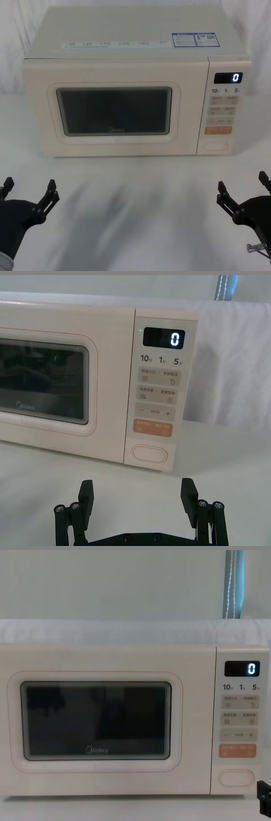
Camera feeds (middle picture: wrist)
Which would the camera see as farther away: the point at <169, 382> or the wide blank button located at <149, 453>?
A: the point at <169, 382>
B: the wide blank button located at <149, 453>
B
Is the point at <234, 536> at a shallower depth than the point at <216, 487>?
A: Yes
B: No
A
From the camera, how far is the point at <185, 317>?
A: 0.443 meters
B: 0.176 meters
C: 0.280 meters
C
Estimate how far the point at <234, 536> lies from the wide blank button located at <149, 453> in the physical scene.
A: 0.021 meters
B: 0.155 meters
C: 0.080 meters
D: 0.041 meters
B
how far away is the point at <216, 376> from the camera in this shot
A: 0.636 meters
B: 0.449 meters
A
Is the point at <213, 356> nearer to the point the photo was taken from than the point at <260, 507>?
A: Yes
B: No
B
